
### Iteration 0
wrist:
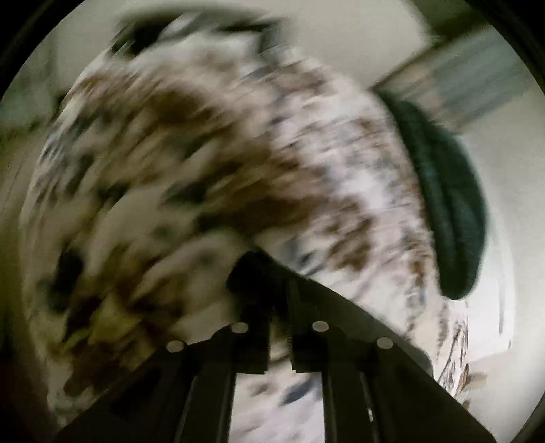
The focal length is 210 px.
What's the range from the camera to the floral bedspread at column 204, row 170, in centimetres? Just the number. 18.8
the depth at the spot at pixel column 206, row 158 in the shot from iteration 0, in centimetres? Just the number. 19.3

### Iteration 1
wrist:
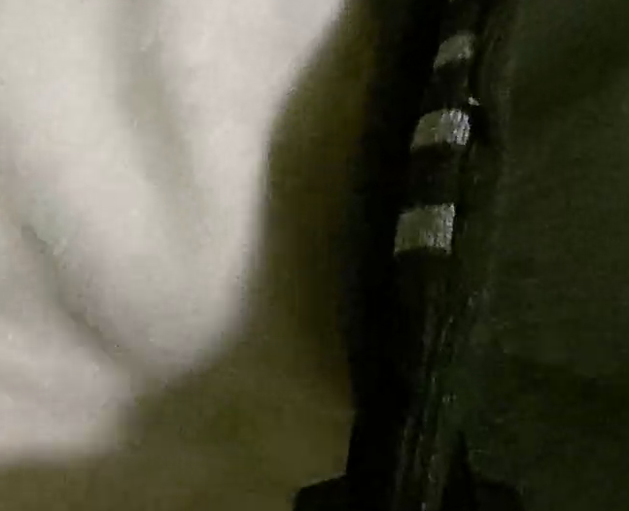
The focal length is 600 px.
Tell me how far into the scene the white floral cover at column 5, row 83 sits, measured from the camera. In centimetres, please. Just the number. 10.0

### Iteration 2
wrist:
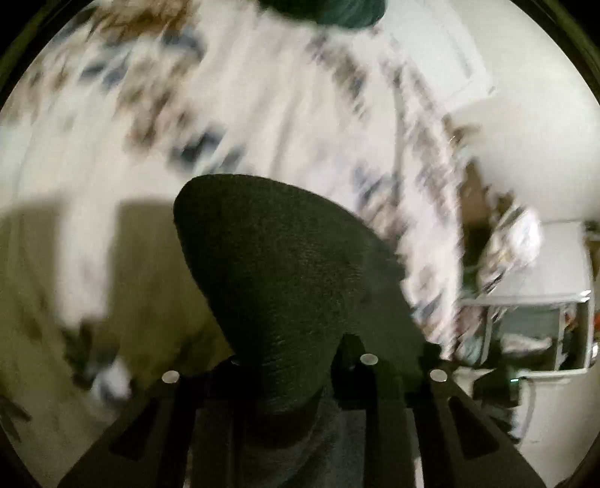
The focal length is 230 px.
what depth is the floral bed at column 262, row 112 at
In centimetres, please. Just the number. 19.6
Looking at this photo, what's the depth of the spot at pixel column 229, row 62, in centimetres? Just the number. 16.9

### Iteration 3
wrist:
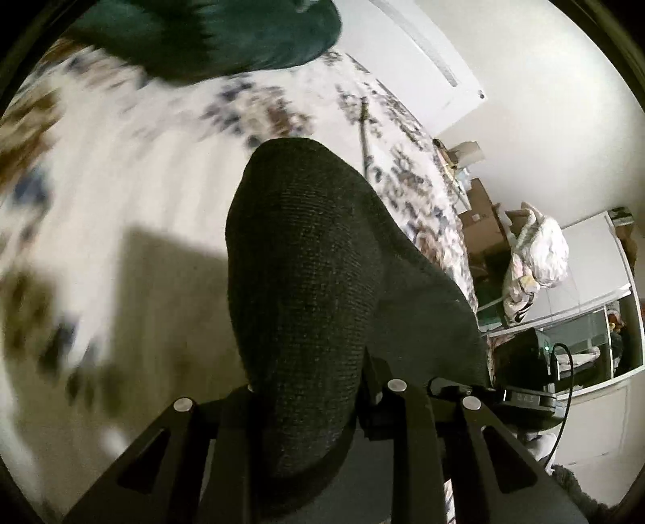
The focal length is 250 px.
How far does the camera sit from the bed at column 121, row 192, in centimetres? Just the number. 15.0

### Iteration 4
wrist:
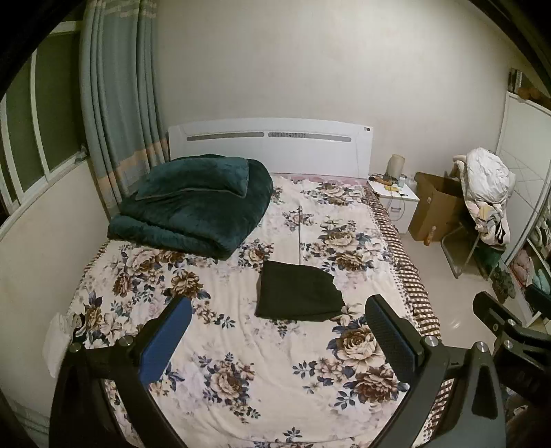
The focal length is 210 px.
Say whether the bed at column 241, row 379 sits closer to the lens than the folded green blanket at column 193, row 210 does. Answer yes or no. yes
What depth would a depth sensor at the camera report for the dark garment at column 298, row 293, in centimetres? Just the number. 80.2
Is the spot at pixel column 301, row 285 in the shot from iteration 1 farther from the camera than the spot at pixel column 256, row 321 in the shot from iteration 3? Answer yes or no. yes
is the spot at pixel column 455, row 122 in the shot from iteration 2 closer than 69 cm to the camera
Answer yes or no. no
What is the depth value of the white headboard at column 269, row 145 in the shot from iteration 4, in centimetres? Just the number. 164.7
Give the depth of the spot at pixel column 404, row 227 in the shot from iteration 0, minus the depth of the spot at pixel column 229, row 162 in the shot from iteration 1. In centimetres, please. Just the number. 25.5
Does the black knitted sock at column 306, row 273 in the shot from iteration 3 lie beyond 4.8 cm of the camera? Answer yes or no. yes
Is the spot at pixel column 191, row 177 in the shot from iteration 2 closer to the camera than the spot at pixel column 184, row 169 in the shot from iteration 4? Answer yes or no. yes
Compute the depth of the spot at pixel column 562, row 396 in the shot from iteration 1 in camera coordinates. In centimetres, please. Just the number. 15.8
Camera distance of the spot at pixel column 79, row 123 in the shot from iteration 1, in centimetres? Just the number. 10.7
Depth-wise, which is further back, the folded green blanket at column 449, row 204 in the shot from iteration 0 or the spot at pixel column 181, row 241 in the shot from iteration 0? folded green blanket at column 449, row 204 in the shot from iteration 0
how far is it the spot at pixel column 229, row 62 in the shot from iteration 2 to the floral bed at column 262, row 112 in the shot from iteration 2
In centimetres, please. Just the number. 7.4
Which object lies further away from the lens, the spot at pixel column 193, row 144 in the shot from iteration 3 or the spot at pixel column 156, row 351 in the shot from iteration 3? spot at pixel column 193, row 144 in the shot from iteration 3
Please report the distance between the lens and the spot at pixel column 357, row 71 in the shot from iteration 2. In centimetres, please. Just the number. 35.2
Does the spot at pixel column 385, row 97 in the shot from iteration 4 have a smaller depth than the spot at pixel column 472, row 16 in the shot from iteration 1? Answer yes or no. no
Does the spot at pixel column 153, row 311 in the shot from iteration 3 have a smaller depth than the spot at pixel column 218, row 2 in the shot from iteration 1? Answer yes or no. no
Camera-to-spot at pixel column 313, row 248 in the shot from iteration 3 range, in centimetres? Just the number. 8.2
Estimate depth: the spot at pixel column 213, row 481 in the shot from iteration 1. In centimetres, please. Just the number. 12.6
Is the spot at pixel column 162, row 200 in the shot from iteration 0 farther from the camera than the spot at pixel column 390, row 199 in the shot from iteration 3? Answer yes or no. no
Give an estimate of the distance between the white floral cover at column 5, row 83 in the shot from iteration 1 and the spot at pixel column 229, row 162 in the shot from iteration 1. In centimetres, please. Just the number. 4.9
